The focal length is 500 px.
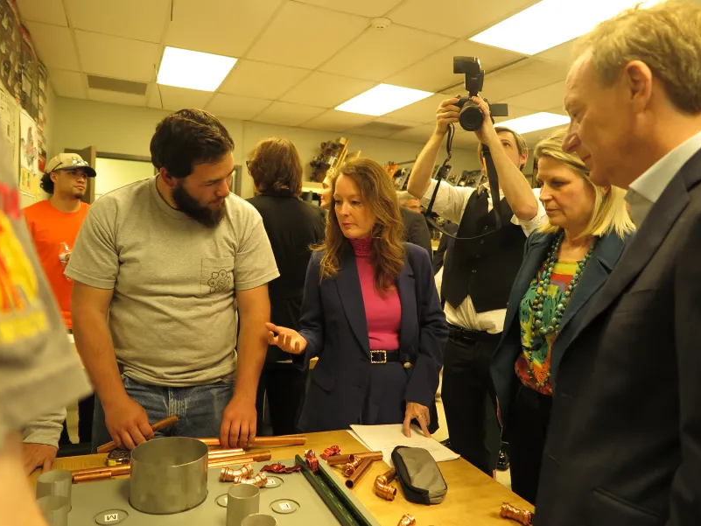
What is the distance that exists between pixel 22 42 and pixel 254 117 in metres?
2.97

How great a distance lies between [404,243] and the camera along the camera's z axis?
1.85 metres

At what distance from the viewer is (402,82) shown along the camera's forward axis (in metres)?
4.60

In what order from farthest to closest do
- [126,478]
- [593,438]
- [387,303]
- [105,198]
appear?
1. [387,303]
2. [105,198]
3. [126,478]
4. [593,438]

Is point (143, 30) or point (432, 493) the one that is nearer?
point (432, 493)

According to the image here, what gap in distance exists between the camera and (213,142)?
141 cm

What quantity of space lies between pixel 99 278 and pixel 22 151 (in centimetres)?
276

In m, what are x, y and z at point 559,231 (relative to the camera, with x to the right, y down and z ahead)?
(0.68, -0.10, 1.66)

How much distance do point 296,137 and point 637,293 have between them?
625 cm

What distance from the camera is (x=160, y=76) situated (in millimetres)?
4642

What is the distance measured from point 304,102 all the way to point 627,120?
4.88 metres

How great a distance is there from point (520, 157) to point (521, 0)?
1.34 m

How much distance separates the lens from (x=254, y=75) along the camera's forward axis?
14.9ft

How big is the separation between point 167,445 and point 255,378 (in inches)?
18.3

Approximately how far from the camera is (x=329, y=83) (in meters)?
4.72

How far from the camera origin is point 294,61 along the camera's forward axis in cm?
415

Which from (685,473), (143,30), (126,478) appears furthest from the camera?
(143,30)

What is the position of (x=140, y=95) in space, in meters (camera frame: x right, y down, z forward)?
(-2.25, -1.79, 5.34)

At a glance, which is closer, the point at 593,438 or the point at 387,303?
the point at 593,438

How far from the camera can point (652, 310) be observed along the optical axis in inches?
28.7

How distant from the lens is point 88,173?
3.31m

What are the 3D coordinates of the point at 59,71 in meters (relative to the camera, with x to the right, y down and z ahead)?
(-2.67, -1.76, 4.56)
